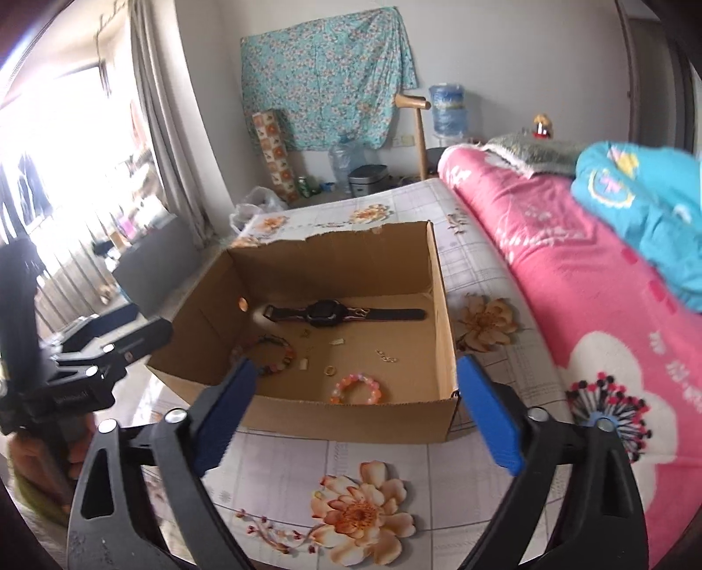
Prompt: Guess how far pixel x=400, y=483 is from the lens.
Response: Estimated at 20 centimeters.

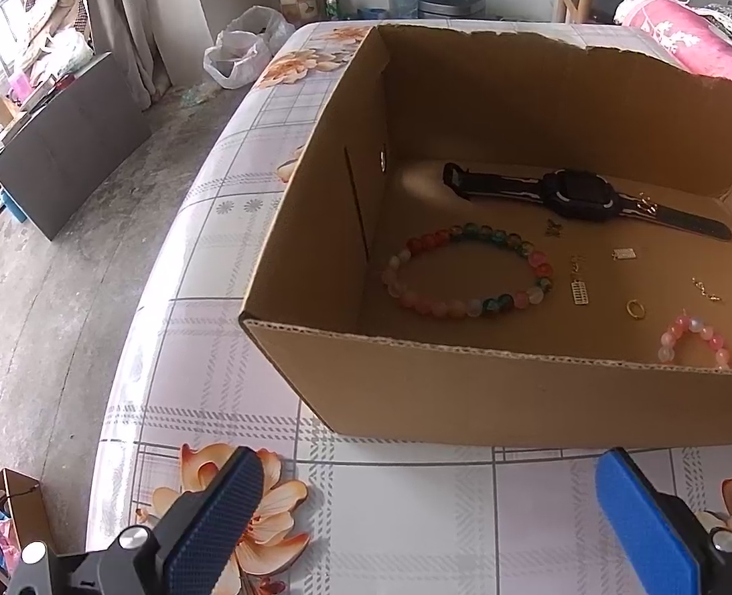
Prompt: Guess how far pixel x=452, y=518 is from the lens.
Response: Estimated at 17 centimeters.

